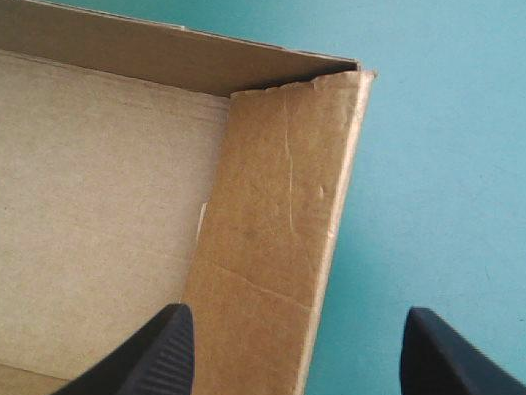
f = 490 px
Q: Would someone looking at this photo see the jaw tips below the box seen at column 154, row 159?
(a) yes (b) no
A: (a) yes
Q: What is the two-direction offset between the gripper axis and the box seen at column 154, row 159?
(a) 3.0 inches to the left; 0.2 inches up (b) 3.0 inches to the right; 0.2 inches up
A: (a) 3.0 inches to the left; 0.2 inches up
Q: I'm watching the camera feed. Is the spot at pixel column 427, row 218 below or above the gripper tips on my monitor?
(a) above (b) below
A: (a) above
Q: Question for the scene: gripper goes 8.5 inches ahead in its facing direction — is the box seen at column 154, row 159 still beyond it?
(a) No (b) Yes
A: (a) No
